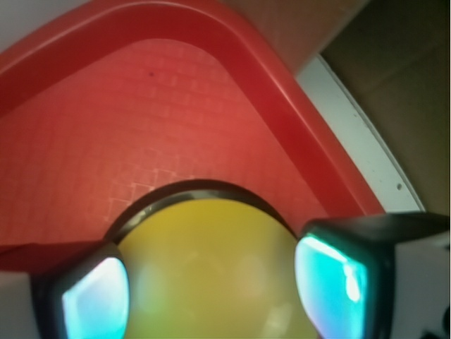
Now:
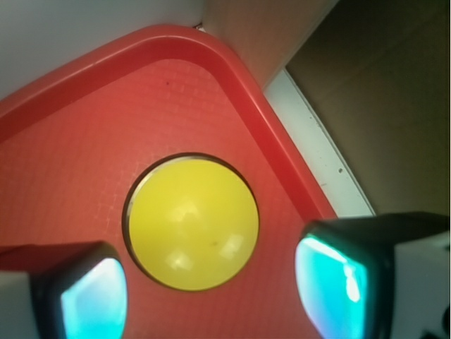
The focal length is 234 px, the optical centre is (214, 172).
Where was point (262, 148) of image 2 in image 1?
[297, 163]
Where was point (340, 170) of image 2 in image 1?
[399, 186]
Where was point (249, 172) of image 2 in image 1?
[282, 201]
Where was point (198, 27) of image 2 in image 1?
out of view
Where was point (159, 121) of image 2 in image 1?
[141, 132]
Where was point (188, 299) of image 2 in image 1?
out of view
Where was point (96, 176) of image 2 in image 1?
[47, 226]
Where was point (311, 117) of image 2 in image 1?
[355, 114]
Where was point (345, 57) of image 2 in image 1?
[416, 26]
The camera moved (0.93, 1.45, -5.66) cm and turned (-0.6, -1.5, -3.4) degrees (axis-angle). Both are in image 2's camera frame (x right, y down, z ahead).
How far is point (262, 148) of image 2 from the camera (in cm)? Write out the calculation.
Match in image 1: (297, 163)
Lens distortion: small
Without the rotation = (297, 163) rotated by (0.6, 1.5, 3.4) degrees = (304, 166)
Parallax in x = 304 − 262 = 42 px
Pixels from centre = 304 − 214 = 90 px
Depth = (focal length × move right − pixels from centre × move ahead) / parallax = (234 × 0.93 − 90 × (-5.66)) / 42 = (217.62 − (-509.4)) / 42 = 727.02 / 42 = 17.3 cm
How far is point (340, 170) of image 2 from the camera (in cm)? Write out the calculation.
Match in image 1: (399, 186)
Lens distortion: too large to triangulate
Depth ≈ 18.2 cm
